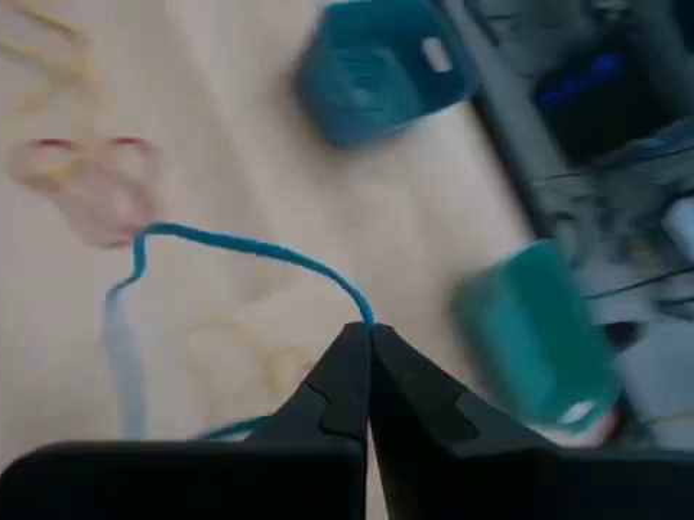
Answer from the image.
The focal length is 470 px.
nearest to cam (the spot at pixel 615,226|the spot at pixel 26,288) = The spot at pixel 26,288
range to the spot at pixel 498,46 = 241 centimeters
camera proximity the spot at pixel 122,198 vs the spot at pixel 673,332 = The spot at pixel 122,198
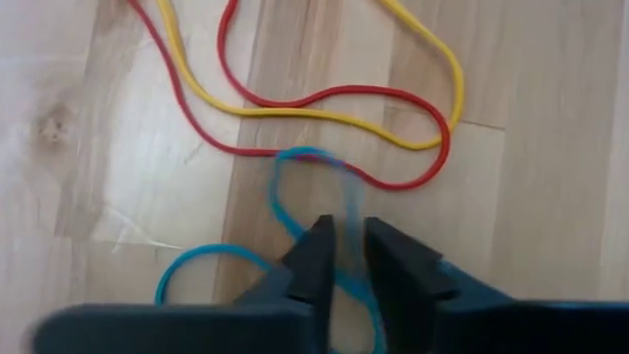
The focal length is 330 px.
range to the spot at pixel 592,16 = 12 centimeters
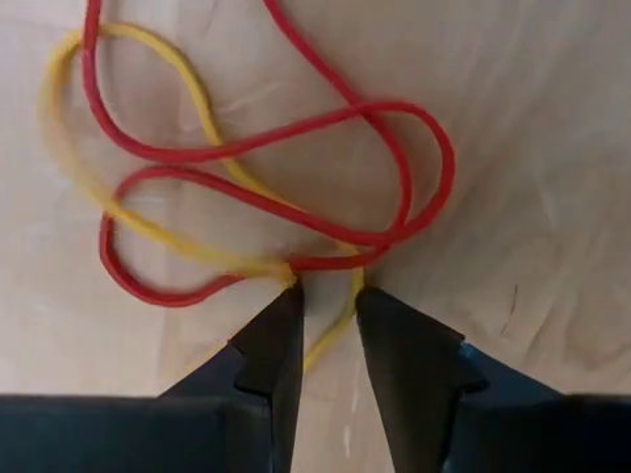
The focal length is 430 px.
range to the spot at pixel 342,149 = 8 centimeters
